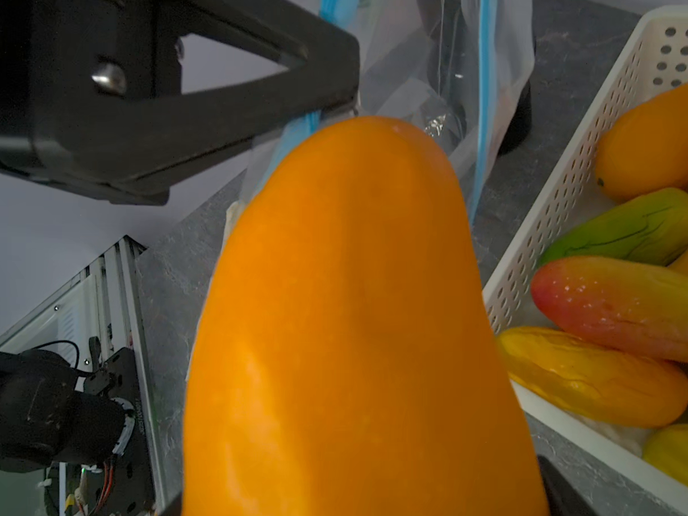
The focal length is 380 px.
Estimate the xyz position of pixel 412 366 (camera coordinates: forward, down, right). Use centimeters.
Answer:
(6.0, 1.6, 1.1)

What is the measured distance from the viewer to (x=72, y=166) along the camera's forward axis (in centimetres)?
8.4

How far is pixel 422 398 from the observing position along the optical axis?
0.195 ft

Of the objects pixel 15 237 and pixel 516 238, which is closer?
pixel 516 238

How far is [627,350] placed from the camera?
21.9 cm

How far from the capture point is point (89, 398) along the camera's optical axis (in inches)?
16.26

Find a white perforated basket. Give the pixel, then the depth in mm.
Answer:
[592, 140], 302 mm

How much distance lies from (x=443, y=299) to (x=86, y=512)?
19.97 inches

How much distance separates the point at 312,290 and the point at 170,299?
52.8 centimetres

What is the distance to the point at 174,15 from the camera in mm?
105

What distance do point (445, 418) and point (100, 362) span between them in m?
0.57

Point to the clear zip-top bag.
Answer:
(444, 51)

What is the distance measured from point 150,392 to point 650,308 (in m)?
0.49

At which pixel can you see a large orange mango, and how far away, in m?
(358, 346), 0.059 m

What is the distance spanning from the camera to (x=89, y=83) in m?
0.09

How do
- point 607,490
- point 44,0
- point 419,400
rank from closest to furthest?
point 419,400
point 44,0
point 607,490

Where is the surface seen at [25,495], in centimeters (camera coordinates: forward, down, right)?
(47.4, 26.1, -37.2)

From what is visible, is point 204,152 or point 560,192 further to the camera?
point 560,192

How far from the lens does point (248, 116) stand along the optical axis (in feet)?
0.31

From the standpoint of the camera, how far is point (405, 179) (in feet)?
0.23
